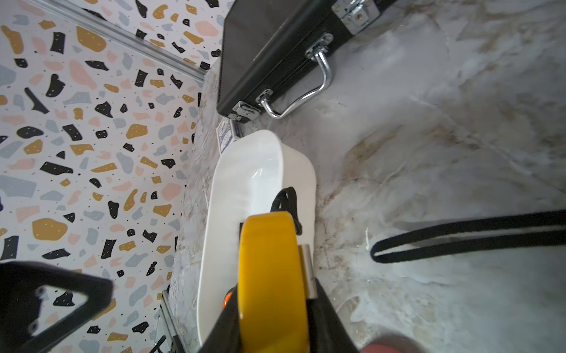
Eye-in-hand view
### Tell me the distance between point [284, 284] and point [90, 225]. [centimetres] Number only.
74.5

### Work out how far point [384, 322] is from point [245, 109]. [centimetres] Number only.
29.5

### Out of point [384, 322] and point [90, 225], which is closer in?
point [384, 322]

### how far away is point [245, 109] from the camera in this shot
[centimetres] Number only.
31.8

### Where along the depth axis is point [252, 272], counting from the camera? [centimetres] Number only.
6.5

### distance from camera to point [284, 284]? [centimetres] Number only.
6.4

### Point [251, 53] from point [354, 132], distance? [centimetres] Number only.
17.6

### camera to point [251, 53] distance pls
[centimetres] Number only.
27.2

